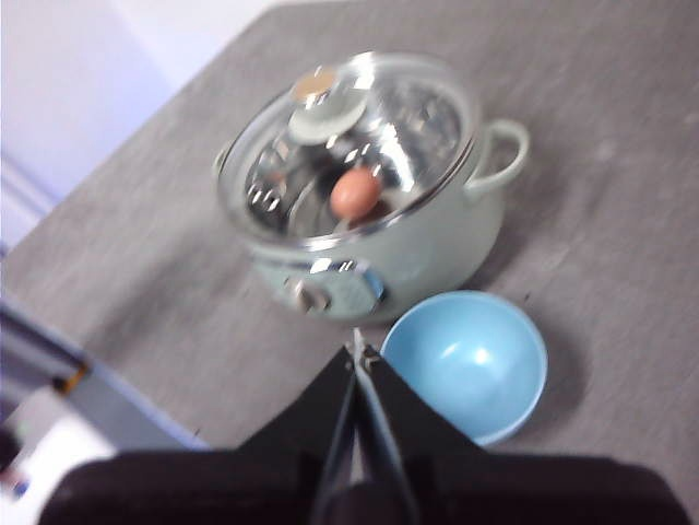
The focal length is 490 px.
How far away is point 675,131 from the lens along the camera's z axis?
0.477 m

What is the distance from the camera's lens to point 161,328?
565mm

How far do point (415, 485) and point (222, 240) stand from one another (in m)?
0.587

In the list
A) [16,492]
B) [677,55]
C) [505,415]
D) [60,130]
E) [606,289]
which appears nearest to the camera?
[505,415]

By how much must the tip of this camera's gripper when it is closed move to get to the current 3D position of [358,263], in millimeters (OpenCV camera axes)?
(1, -24, 235)

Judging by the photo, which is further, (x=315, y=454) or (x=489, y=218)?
(x=489, y=218)

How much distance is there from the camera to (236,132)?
30.28 inches

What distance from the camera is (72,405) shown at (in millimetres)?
552

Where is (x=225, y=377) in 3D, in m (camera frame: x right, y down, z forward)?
(-0.132, 0.116, 0.491)

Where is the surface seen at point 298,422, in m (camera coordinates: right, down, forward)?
(-0.011, 0.029, 0.088)

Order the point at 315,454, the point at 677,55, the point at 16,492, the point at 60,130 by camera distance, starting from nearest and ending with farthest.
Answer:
1. the point at 315,454
2. the point at 16,492
3. the point at 677,55
4. the point at 60,130

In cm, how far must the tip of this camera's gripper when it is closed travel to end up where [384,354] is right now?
26.3

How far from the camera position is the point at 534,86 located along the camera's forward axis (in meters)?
0.586

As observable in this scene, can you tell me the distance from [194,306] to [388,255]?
29.6 centimetres

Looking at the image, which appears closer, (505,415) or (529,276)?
(505,415)

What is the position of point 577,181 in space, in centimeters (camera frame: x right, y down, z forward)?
(21.4, -7.8, 48.4)

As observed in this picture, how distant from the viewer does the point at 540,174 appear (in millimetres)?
505

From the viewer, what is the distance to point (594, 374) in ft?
1.224

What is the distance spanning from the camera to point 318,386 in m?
0.103

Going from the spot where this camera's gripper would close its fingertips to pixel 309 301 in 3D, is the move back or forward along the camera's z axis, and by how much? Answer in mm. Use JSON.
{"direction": "forward", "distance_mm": 268}

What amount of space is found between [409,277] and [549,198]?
0.624 ft

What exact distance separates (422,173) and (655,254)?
0.726ft

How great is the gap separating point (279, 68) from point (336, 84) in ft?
1.716

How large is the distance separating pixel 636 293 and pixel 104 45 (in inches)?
53.21

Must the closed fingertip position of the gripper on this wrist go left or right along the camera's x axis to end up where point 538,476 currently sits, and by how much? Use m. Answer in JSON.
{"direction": "right", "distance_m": 0.020}

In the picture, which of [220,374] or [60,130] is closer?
[220,374]

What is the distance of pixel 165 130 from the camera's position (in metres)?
0.855
